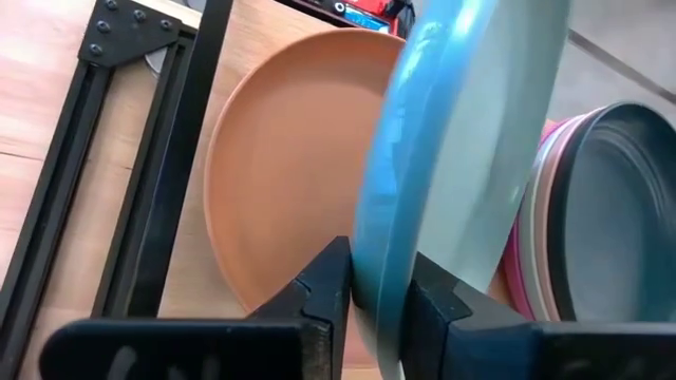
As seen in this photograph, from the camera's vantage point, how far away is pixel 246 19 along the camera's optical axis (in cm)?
19.1

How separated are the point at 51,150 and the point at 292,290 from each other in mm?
289

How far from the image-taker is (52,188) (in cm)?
25.9

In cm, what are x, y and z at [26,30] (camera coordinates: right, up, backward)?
(-24.4, 12.7, -26.4)

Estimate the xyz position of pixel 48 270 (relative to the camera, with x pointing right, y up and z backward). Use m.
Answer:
(-0.220, -0.058, -0.255)

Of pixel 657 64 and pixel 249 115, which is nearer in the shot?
pixel 249 115

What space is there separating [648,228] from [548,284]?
0.492 ft

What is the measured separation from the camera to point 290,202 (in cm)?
19.4

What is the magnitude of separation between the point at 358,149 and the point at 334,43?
0.206ft

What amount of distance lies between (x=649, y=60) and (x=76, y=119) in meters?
2.975

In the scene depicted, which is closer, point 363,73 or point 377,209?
point 377,209

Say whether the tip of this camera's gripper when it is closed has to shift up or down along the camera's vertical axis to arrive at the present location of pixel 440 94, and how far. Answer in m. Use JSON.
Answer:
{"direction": "up", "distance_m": 0.038}

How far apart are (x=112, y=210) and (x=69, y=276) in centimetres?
5.8

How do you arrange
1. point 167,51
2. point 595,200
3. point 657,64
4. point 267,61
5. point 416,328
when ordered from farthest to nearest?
point 657,64, point 167,51, point 595,200, point 267,61, point 416,328

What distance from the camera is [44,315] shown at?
255mm

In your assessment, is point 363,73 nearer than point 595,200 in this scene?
Yes

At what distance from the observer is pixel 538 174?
21.8 cm

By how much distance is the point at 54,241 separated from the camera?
25.6cm

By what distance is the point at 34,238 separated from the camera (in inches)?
9.89

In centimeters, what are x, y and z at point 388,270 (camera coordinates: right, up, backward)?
(1.1, -1.7, -7.5)

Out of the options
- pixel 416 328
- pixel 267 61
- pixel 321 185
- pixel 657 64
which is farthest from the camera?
pixel 657 64

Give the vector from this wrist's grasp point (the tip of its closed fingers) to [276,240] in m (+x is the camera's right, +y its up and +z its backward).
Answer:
(-0.045, -0.007, -0.078)

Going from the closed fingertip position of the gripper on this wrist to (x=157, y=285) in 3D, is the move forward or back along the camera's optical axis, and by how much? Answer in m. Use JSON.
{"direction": "forward", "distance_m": 0.023}

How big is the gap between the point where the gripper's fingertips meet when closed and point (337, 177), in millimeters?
103

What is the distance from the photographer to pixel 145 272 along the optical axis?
132 millimetres

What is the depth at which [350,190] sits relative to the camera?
21.0 centimetres

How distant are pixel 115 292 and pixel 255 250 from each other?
6.64 inches
